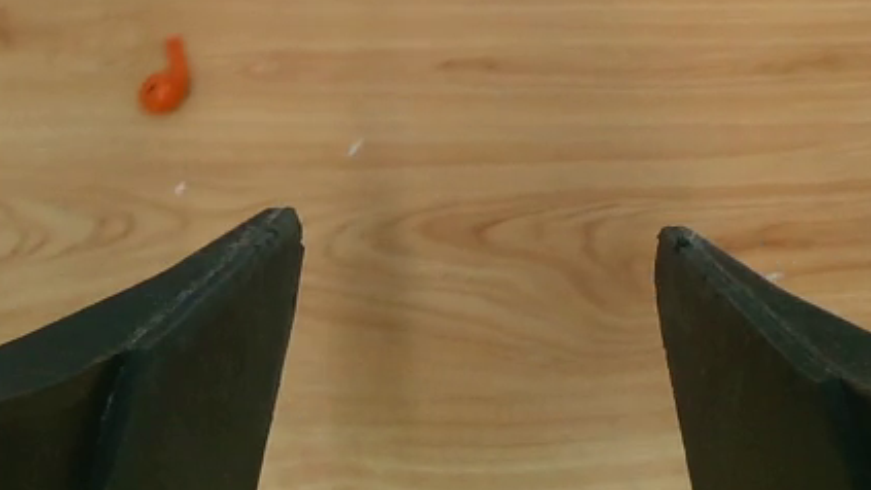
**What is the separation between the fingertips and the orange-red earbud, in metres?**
About 0.189 metres straight-line.

